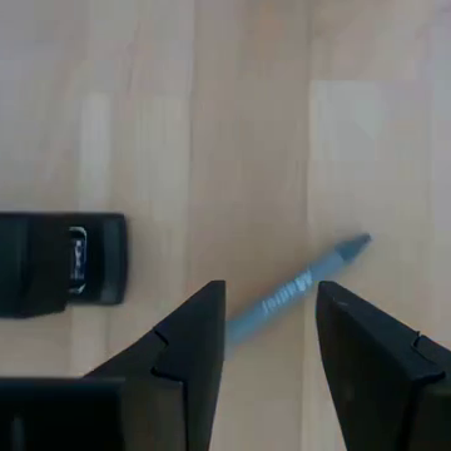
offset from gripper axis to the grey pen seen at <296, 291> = right: 13 millimeters; down: 22 millimeters
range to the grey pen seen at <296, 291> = 160 millimeters
